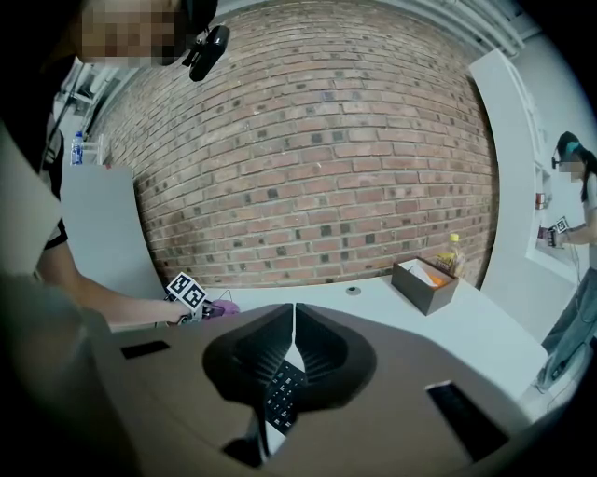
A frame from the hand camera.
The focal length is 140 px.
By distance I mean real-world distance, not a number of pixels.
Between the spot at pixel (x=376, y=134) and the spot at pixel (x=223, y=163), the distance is 611 millimeters.
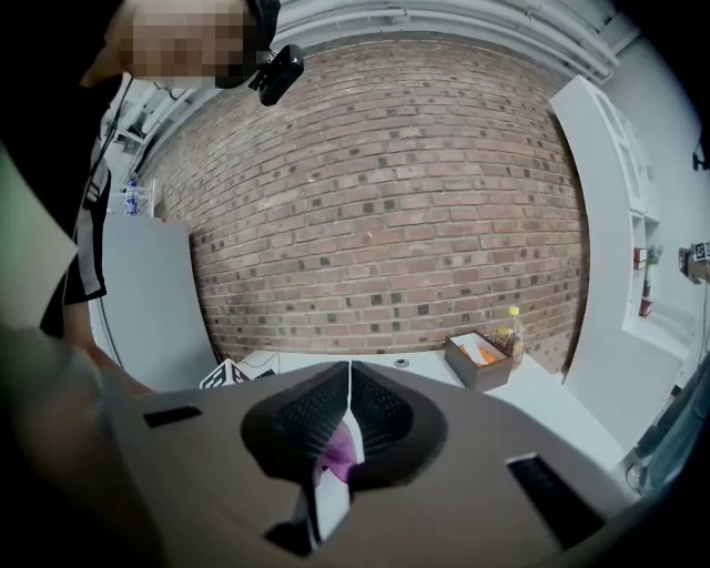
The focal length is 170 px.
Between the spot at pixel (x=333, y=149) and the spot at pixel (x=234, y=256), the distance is 665 millimeters.
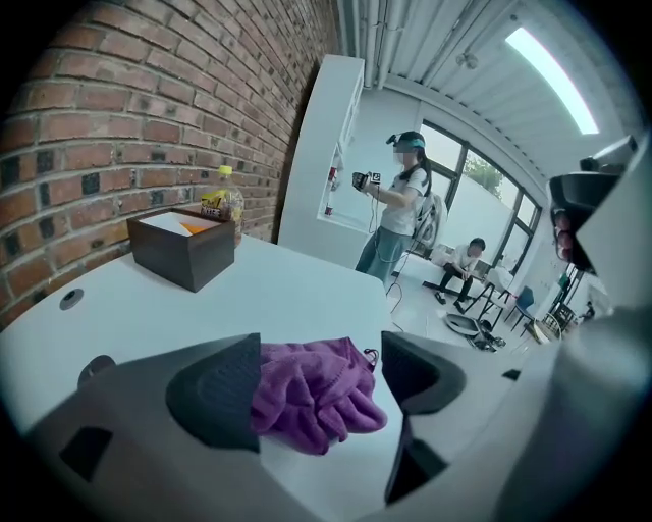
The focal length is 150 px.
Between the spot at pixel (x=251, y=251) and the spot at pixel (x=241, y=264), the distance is 73 millimeters.
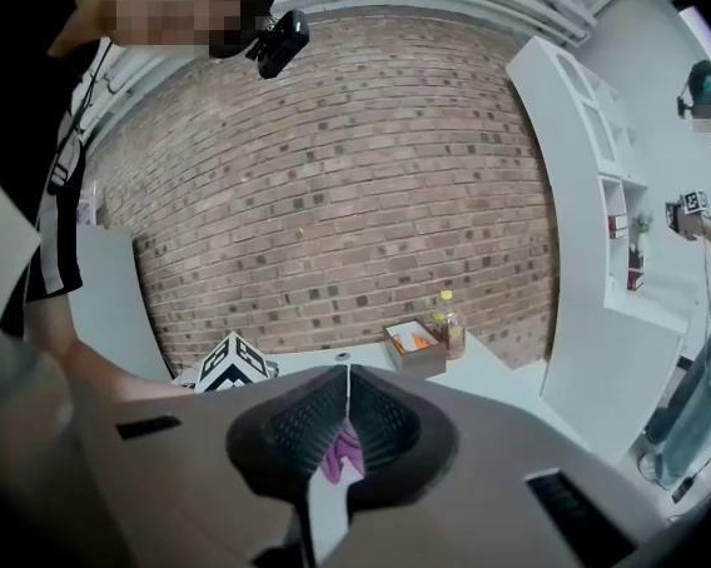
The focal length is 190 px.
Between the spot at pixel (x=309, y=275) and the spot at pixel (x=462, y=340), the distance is 561 millimeters.
